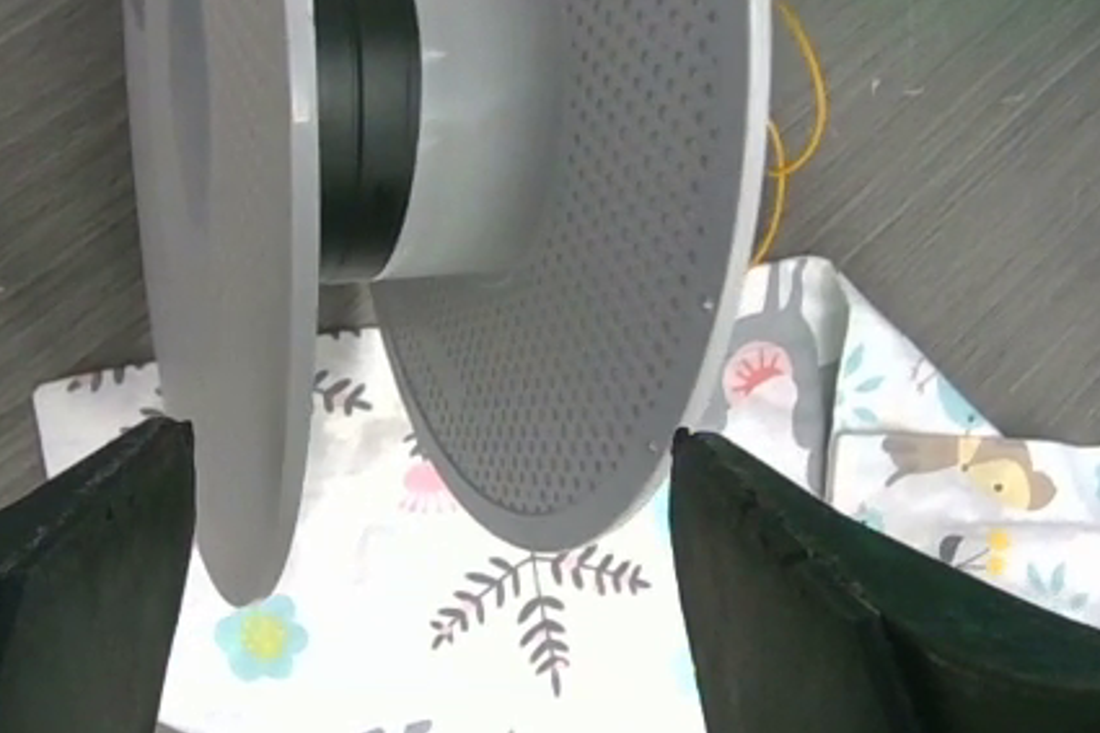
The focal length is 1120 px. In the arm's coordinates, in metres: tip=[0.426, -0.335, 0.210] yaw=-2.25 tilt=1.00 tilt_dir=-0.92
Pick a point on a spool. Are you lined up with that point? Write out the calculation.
Spool: pixel (438, 71)
Where the gripper would land if it went straight down: (218, 427)
Error right in the picture ≈ 0.015 m
Error up in the picture ≈ 0.063 m
Picture right, in the arm's axes = (cos(yaw), sin(yaw)) = (cos(-2.25), sin(-2.25)) = (-0.628, -0.778)
Picture up, in the arm's axes = (-sin(yaw), cos(yaw)) = (0.778, -0.628)
Move = error right · picture right + error up · picture up = 0.015 · (-0.628, -0.778) + 0.063 · (0.778, -0.628) = (0.040, -0.051) m
Goal = tip + move = (0.426, -0.335) + (0.040, -0.051) = (0.466, -0.386) m
Length of the move = √(0.040² + (-0.051)²) = 0.065 m
Lined up (within 0.02 m)? 0.065 ≥ 0.02, so no
